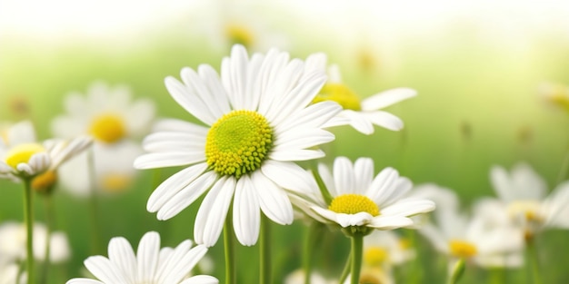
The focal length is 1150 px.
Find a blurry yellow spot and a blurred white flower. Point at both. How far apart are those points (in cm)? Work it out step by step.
Blurry yellow spot: at (354, 204), depth ≈ 29.3 cm
Blurred white flower: at (355, 103), depth ≈ 33.2 cm
Difference across the image ≈ 2.7 cm
Depth difference = 33.2 - 29.3 = 3.9 cm
Straight-line distance = sqrt(difference across the image^2 + depth difference^2) = sqrt(2.7^2 + 3.9^2) = 4.7 cm
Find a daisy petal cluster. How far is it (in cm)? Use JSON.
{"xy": [238, 142], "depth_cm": 29.2}
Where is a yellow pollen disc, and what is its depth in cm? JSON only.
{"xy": [238, 142], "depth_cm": 29.1}
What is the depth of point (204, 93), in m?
0.314
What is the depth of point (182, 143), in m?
0.301
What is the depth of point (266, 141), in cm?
29.4
